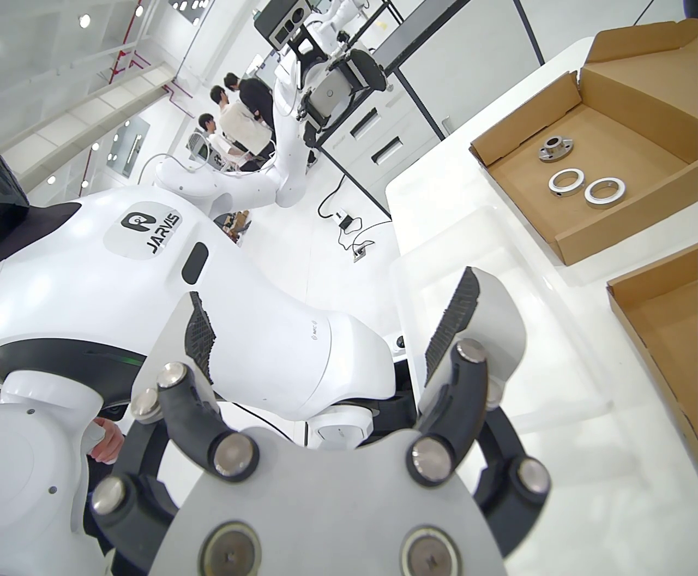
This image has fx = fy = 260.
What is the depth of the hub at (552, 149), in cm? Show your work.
Actual size: about 5.9 cm
Endpoints: (539, 158), (570, 139)
Size in the image = sqrt((570 - 539)^2 + (158 - 139)^2) = 36 px
Depth = focal length * actual size / size in the image = 260 * 5.9 / 36 = 42.6 cm
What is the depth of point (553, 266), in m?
0.38
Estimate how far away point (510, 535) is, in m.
0.05
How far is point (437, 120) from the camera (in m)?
0.88
